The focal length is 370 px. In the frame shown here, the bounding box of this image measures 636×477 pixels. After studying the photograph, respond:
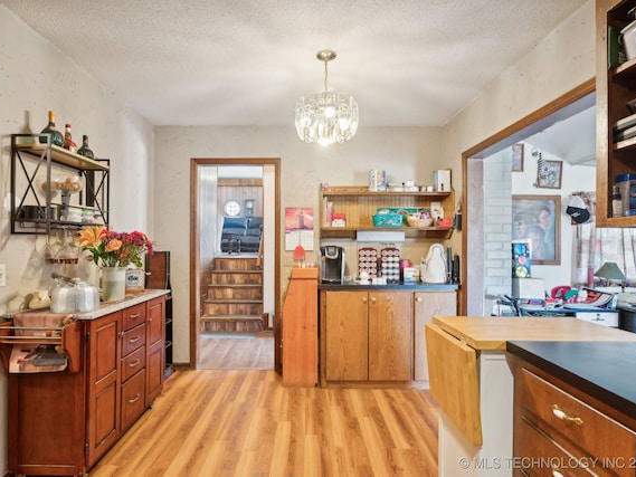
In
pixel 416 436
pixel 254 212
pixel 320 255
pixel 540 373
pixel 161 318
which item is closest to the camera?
pixel 540 373

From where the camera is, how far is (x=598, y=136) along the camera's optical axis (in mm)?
1634

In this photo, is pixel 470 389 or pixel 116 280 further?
pixel 116 280

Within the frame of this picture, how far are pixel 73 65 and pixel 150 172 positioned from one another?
1373 mm

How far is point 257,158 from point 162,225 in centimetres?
121

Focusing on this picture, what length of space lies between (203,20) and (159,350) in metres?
2.39

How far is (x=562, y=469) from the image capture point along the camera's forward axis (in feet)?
3.77

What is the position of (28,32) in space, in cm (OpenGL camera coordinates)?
(-166, 118, -207)

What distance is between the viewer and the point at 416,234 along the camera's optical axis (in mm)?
3939

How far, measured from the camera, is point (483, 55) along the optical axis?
8.11ft

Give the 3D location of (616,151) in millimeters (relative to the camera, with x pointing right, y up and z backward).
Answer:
(1218, 356, -1574)

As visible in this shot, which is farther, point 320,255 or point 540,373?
point 320,255

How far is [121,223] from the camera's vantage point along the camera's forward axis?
314cm

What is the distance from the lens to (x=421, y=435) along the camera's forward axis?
8.43 feet

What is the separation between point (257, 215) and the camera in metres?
8.63

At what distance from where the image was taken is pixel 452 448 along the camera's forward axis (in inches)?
66.9

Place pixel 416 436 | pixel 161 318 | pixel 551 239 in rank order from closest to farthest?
1. pixel 416 436
2. pixel 161 318
3. pixel 551 239

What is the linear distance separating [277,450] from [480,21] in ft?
9.16

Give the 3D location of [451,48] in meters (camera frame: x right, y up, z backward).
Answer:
(0.83, 1.19, -2.38)

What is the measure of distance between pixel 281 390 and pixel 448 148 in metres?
2.84

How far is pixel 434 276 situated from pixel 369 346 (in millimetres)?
902

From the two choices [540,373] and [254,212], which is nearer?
[540,373]

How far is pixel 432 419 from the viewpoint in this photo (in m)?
2.82
